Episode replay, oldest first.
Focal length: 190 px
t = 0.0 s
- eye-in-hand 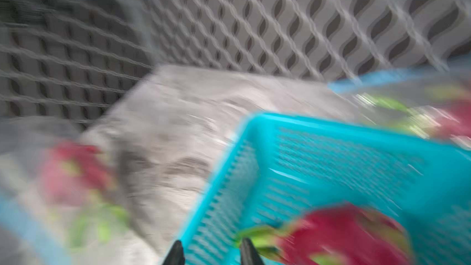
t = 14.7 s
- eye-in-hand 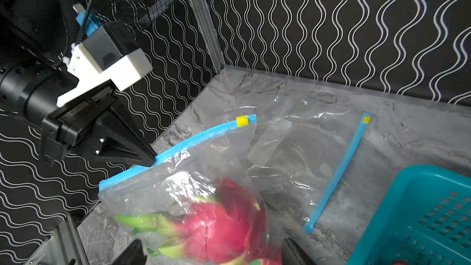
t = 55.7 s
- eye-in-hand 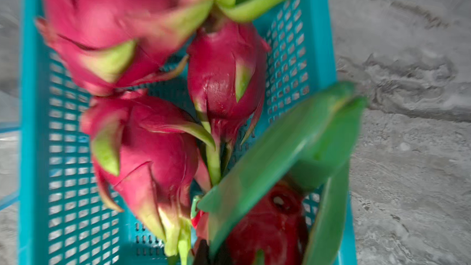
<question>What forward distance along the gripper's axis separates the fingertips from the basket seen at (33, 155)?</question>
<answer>approx. 7.5 cm</answer>
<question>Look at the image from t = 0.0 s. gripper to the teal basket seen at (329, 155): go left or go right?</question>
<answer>right</answer>
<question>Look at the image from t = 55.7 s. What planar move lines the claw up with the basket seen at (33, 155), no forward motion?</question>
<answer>15.6 cm left, 1.0 cm up</answer>
